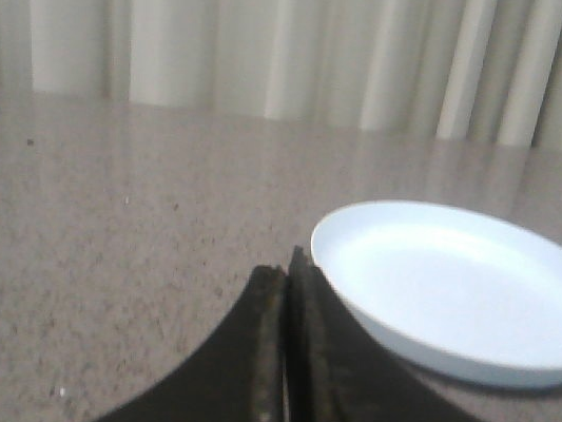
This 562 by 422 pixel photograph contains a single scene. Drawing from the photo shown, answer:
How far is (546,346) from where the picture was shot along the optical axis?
28.5cm

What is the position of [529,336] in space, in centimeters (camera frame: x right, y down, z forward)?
(13.9, 7.0, 29.3)

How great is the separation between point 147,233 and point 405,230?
190 mm

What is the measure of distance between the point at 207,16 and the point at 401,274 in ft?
1.54

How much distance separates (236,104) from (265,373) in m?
0.66

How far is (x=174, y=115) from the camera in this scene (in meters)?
0.66

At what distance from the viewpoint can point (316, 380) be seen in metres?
0.08

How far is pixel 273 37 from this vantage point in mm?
663

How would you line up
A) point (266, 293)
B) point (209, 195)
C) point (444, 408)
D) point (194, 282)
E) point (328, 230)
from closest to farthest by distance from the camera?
point (444, 408) → point (266, 293) → point (194, 282) → point (328, 230) → point (209, 195)

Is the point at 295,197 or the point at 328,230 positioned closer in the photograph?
the point at 328,230

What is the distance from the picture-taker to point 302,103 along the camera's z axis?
0.70 meters

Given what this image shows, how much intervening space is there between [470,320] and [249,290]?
0.23 metres

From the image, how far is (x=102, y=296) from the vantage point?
28.3 cm

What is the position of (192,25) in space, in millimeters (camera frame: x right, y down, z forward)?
(-115, -240, 663)

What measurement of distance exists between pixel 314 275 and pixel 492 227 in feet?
1.04

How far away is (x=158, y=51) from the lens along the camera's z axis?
0.66 meters

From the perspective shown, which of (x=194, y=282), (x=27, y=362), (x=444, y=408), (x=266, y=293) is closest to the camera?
(x=444, y=408)

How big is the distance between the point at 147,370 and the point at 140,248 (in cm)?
11.4

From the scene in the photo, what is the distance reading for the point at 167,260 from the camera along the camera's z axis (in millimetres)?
325

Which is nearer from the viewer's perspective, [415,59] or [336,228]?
[336,228]

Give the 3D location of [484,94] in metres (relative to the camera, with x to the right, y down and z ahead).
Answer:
(0.277, -0.159, 0.696)

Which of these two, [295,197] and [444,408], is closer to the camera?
[444,408]

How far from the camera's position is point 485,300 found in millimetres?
322
